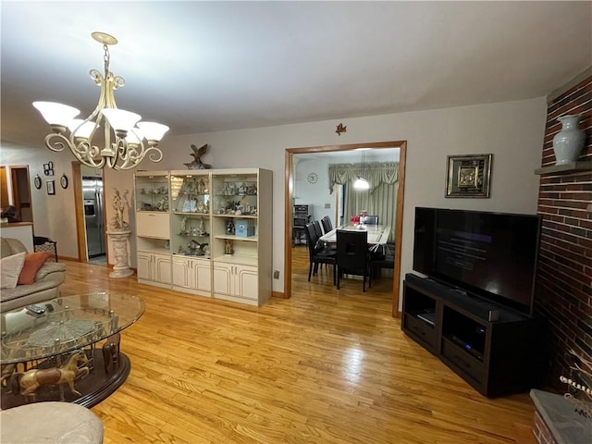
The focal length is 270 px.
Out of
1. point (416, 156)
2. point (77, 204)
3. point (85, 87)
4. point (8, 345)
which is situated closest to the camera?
point (8, 345)

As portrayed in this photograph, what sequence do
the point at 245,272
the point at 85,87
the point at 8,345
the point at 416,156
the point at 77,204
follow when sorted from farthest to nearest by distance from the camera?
the point at 77,204
the point at 245,272
the point at 416,156
the point at 85,87
the point at 8,345

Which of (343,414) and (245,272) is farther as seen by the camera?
(245,272)

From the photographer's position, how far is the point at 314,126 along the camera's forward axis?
3.42m

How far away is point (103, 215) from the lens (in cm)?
592

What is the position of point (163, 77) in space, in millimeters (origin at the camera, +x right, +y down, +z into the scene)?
(-1029, -1122, 2109)

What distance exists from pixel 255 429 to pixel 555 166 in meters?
2.74

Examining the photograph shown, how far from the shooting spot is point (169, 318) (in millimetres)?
3172

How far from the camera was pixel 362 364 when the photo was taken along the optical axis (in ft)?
7.73

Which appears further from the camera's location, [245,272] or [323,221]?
[323,221]

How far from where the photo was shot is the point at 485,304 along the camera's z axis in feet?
7.00

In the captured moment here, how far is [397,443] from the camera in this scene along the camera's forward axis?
1.62 metres

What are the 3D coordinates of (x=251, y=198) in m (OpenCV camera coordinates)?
(-0.63, -0.33, 3.83)

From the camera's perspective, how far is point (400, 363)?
2385 millimetres

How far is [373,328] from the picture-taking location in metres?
3.00

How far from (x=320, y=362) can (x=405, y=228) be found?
67.7 inches

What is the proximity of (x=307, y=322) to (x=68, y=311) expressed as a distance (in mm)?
2246

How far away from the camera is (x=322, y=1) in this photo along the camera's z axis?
1.26 m

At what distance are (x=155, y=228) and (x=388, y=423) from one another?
380 centimetres

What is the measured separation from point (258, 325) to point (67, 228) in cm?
516

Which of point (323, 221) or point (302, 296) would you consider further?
point (323, 221)

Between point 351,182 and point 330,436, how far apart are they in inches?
247

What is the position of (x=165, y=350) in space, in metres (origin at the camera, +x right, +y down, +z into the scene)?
(-1.23, 1.20, 2.55)
